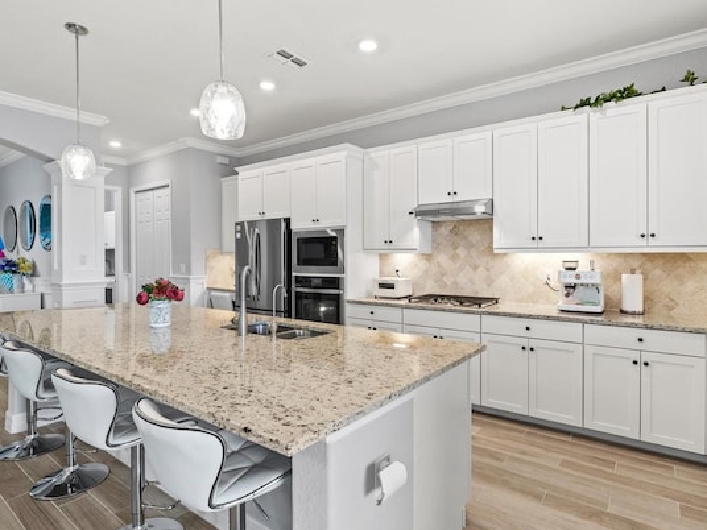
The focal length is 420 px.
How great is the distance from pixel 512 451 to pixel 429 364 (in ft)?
5.24

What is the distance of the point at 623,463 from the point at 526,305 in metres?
1.33

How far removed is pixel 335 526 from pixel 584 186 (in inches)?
114

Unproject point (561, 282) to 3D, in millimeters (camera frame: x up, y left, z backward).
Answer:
(-136, -1597, -3182)

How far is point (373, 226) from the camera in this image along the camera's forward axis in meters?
4.28

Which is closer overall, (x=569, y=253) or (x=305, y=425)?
(x=305, y=425)

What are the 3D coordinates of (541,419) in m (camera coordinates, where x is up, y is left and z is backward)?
(-1.17, -1.43, -3.16)

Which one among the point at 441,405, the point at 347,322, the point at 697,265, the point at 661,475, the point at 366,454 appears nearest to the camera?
the point at 366,454

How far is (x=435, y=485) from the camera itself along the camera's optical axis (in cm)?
175

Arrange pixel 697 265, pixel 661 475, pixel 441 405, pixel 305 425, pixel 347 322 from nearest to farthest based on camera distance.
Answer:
pixel 305 425 < pixel 441 405 < pixel 661 475 < pixel 697 265 < pixel 347 322

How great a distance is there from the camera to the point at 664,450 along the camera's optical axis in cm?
270

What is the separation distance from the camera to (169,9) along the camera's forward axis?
8.65ft

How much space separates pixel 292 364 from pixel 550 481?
1.78 meters

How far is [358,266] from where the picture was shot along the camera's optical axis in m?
4.31

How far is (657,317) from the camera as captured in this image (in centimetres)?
290

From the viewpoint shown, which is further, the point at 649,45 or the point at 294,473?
the point at 649,45

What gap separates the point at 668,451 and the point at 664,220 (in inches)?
59.8

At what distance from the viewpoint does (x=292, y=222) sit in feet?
15.4

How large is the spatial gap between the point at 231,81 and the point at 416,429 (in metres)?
3.29

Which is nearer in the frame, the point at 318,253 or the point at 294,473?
the point at 294,473

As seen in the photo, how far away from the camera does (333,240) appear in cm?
427

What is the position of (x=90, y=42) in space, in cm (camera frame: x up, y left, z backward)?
(159, 188, -307)

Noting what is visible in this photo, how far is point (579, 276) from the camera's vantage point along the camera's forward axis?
3082mm
